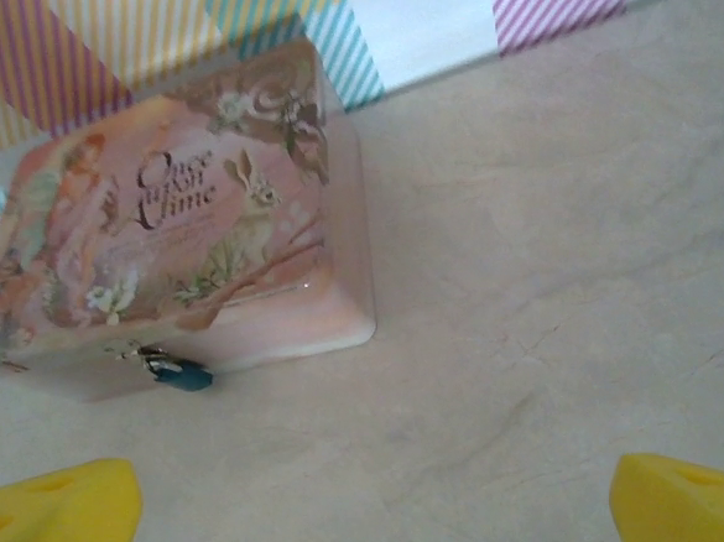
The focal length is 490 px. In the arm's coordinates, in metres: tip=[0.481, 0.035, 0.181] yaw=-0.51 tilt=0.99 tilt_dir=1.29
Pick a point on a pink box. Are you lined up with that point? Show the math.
Pink box: pixel (186, 223)
Spot straight below the gripper: (486, 527)
Gap right in the picture ≈ -0.134 m
Gap up in the picture ≈ 0.152 m
Picture right, in the arm's axes = (cos(yaw), sin(yaw)) = (cos(-0.51), sin(-0.51)) = (0.873, -0.488)
Picture up, in the arm's axes = (-sin(yaw), cos(yaw)) = (0.488, 0.873)
Move = gap right × picture right + gap up × picture up = -0.134 × (0.873, -0.488) + 0.152 × (0.488, 0.873) = (-0.043, 0.198) m
New position = tip + move = (0.481, 0.035) + (-0.043, 0.198) = (0.438, 0.233) m
Distance to move = √((-0.043)² + 0.198²) = 0.203 m
Lined up (within 0.02 m)? 0.203 ≥ 0.02, so no
